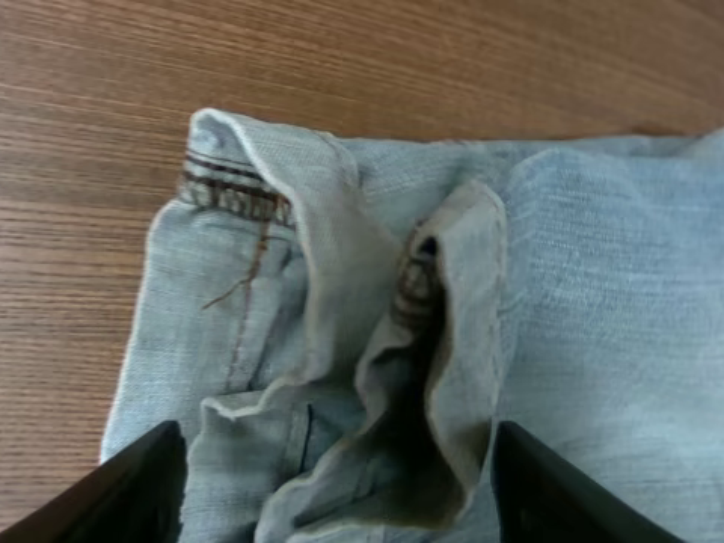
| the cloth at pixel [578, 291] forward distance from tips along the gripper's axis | 0.071 metres. |
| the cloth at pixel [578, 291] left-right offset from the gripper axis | 0.078 metres right. |
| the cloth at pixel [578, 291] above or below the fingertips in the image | Above. |
